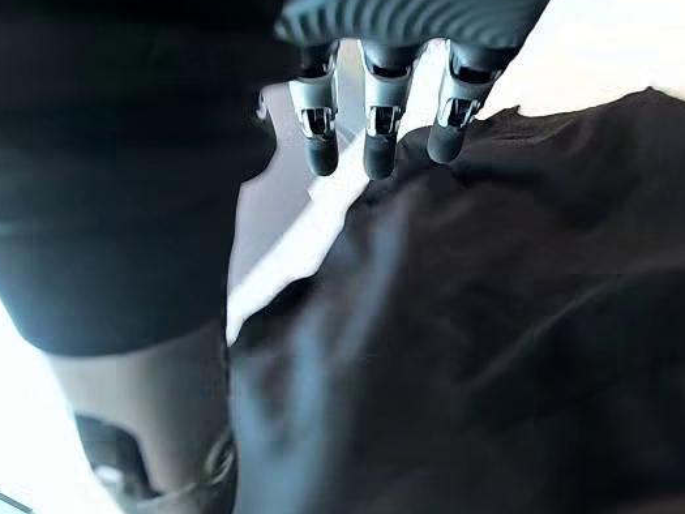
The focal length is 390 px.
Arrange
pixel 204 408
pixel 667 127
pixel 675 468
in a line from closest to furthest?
pixel 204 408
pixel 675 468
pixel 667 127

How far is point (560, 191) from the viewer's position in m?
0.243

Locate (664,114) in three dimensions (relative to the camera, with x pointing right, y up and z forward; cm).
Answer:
(18.6, 8.3, 22.3)

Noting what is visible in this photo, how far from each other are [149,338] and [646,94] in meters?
0.300

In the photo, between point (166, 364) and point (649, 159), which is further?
point (649, 159)

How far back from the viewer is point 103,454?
7.2 centimetres

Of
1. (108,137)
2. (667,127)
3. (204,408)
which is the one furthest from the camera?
(667,127)

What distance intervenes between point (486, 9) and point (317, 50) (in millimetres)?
57

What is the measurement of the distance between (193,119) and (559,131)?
10.46 inches

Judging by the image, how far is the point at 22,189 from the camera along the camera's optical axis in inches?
1.92

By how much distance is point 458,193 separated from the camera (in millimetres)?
276

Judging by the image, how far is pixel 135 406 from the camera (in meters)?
0.068

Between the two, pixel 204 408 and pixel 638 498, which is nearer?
pixel 204 408

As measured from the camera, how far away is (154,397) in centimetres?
6.9

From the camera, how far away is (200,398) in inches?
2.91

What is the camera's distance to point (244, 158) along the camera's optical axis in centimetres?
6.1

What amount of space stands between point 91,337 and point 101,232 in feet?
0.059

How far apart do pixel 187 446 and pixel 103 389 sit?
0.020 meters

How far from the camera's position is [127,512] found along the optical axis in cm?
8.0

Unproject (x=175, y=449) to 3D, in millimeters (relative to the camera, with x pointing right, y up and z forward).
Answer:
(-32, -36, 75)

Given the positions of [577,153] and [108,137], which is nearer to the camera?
[108,137]

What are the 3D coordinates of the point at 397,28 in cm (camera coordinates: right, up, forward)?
(1.0, 4.2, 7.3)
